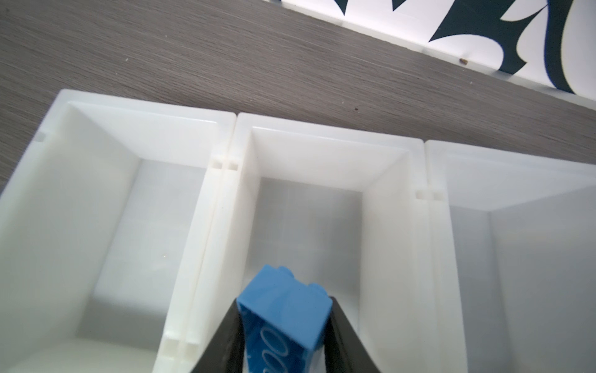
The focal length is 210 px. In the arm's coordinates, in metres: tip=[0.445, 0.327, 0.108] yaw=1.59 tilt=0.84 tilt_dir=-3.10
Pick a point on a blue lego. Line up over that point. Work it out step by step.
Blue lego: at (284, 308)
Where the gripper would land: (283, 307)
Gap right in the picture ≈ 0.001 m
Gap up in the picture ≈ 0.002 m
Picture right, in the arm's axes = (cos(yaw), sin(yaw)) = (cos(1.59), sin(1.59)) = (-0.019, 1.000)
Picture up, in the arm's axes = (-sin(yaw), cos(yaw)) = (-1.000, -0.019)
Move = gap right × picture right + gap up × picture up = 0.001 × (-0.019, 1.000) + 0.002 × (-1.000, -0.019) = (-0.002, 0.001) m
Goal = tip + move = (0.445, 0.327) + (-0.002, 0.001) = (0.443, 0.328) m
Distance to move = √((-0.002)² + 0.001²) = 0.002 m
Lined up before the move (within 0.02 m)? 0.002 < 0.02, so yes
